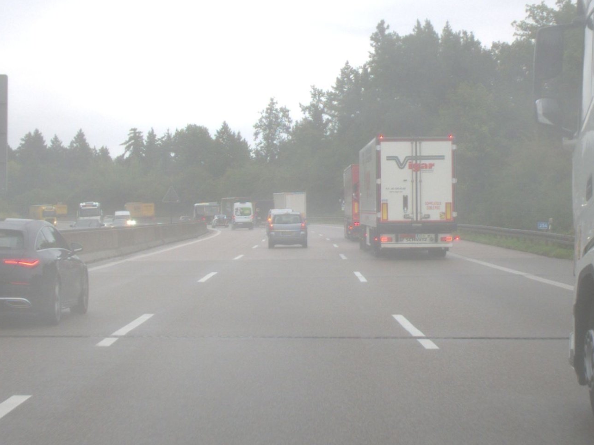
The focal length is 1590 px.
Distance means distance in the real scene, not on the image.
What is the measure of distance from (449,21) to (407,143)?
404cm

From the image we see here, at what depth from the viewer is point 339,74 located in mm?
50078

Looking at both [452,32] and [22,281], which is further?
[452,32]

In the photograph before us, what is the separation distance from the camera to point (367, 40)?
50166mm

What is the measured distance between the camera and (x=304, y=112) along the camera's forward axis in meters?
50.5

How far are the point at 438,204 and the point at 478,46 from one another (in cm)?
512

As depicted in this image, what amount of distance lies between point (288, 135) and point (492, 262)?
24.9 ft

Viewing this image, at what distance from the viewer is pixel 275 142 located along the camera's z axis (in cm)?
5050

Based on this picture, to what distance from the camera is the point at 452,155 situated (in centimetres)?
5032

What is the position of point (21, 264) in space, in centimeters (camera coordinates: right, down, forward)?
(-324, 49, 1865)

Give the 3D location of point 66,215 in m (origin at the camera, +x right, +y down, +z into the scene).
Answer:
(-2.72, -0.08, 18.73)

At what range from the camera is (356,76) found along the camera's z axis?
50310 millimetres

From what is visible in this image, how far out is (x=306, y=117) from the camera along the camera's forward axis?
5047cm

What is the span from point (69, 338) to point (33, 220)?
57.6 inches

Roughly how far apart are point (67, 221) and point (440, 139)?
106ft

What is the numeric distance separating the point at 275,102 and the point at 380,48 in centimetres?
372

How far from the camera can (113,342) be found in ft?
58.7

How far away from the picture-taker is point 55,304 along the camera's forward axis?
18.9 metres

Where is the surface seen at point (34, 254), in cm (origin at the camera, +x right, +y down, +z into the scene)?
(-311, 38, 1876)
